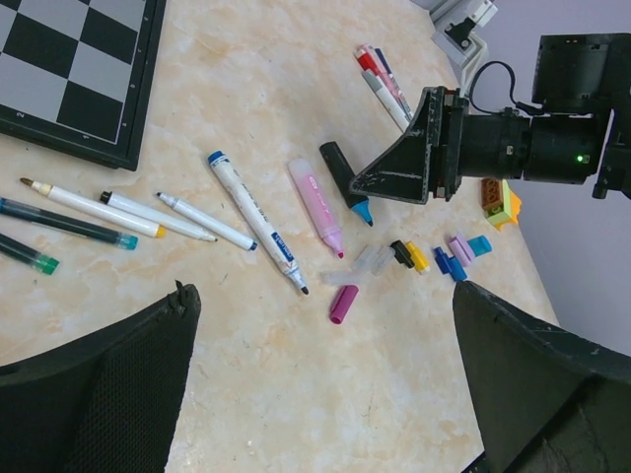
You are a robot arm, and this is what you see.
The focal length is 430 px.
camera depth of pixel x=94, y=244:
275 mm
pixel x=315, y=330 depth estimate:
363 mm
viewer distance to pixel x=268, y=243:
353 mm
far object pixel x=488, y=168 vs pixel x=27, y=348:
pixel x=488, y=168
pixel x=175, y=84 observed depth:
364 mm
